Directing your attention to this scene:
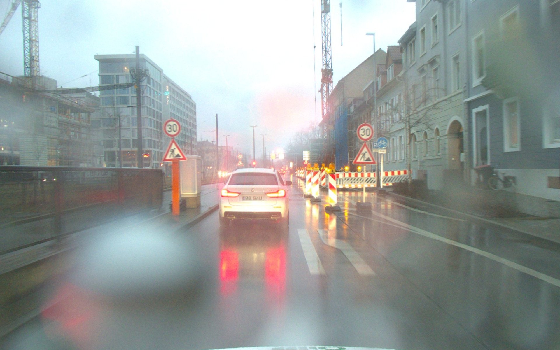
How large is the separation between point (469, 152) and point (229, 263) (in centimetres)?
1944

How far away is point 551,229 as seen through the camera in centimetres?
1132

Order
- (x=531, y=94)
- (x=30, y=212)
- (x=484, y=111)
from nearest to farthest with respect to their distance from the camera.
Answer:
(x=30, y=212) < (x=531, y=94) < (x=484, y=111)

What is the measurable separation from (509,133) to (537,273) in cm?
1629

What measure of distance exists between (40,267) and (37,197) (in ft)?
2.76

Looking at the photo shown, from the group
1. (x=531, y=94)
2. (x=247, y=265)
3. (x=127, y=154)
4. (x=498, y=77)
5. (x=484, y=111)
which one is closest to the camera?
(x=247, y=265)

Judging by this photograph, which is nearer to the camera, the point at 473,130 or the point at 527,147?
the point at 527,147

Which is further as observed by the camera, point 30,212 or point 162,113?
point 162,113

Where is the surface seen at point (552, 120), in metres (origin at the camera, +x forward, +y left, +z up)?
(18.47, -10.50, 1.93)

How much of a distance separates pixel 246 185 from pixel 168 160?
5525mm

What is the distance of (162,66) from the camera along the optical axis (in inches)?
611

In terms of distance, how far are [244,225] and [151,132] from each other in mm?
6185

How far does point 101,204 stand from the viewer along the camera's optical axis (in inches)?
301

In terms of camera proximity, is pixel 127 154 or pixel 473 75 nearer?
pixel 127 154

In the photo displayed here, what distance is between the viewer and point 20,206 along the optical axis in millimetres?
5260

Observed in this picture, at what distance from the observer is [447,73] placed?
29.9 m

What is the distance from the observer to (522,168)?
20451mm

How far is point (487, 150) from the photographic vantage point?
25285 millimetres

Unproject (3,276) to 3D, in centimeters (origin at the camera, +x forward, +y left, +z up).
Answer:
(460, 275, -97)

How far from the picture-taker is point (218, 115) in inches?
628

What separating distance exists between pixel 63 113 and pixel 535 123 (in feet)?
97.8

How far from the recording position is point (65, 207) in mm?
6336

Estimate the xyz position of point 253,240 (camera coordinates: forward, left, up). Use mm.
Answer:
(11049, 722, -1536)
